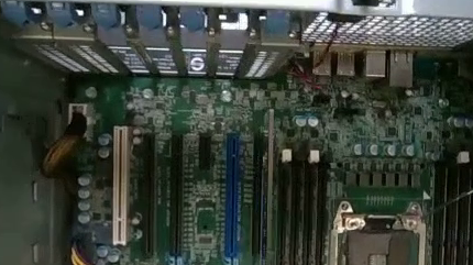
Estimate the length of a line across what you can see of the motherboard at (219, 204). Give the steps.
Real size ≈ 27.9 cm
Edges: (74, 213), (433, 193)
Size in pixels = √((433 − 74)² + (213 − 193)²) = 360 px
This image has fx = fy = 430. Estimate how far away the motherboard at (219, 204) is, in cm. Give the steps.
Distance from the camera = focal length × real size / size in pixels = 430 × 27.9 / 360 = 33.3 cm
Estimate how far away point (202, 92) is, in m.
0.327
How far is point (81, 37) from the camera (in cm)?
21.2
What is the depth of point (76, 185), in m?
0.320
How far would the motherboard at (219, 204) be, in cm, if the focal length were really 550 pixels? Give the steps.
Distance from the camera = focal length × real size / size in pixels = 550 × 27.9 / 360 = 42.6 cm
